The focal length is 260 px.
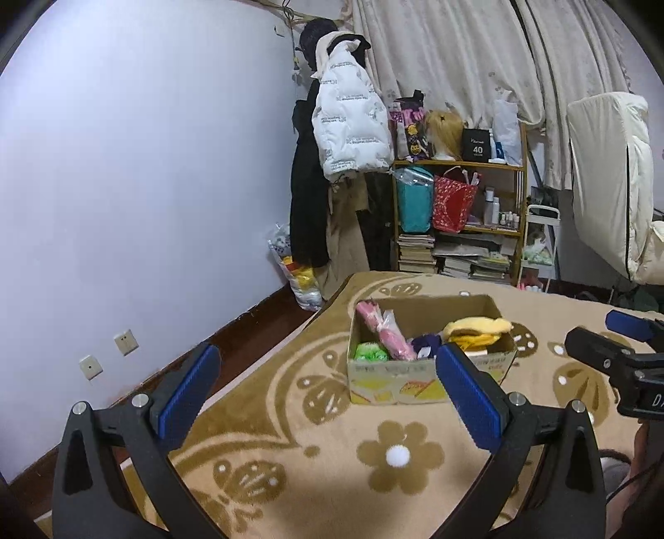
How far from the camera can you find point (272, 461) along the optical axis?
28.7 cm

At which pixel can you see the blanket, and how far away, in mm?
(290, 456), 294 mm

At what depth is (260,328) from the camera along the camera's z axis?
139.4cm

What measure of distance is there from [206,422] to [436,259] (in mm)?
1319

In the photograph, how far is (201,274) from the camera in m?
1.082

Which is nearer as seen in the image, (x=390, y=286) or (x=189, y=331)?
(x=390, y=286)

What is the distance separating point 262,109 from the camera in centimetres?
118.0

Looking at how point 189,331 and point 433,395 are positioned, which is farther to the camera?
point 189,331

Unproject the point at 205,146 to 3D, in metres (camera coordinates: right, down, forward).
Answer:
(-0.564, -0.571, 0.977)

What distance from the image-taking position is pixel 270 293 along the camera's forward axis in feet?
4.879

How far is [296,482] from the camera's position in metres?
0.250

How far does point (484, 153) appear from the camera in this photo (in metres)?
0.973

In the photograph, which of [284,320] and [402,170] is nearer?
[402,170]

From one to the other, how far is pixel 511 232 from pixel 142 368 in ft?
6.138

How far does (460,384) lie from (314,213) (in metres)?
1.216

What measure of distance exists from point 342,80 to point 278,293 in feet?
3.998

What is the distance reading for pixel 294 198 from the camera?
127.0cm

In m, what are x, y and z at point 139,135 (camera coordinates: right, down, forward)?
(-0.764, -0.549, 0.713)
